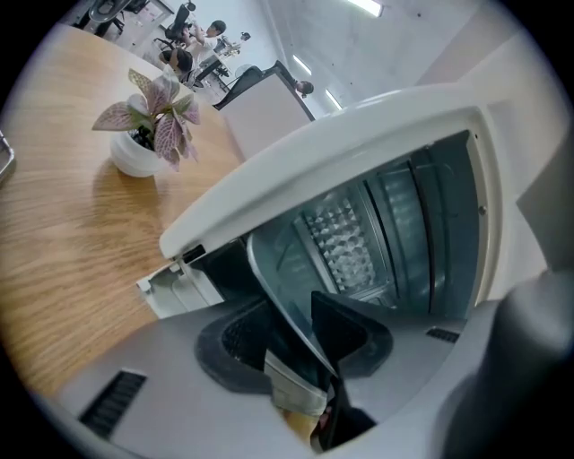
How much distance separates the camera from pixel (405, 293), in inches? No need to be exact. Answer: 10
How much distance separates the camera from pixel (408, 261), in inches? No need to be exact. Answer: 9
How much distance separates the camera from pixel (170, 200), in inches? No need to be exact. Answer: 5
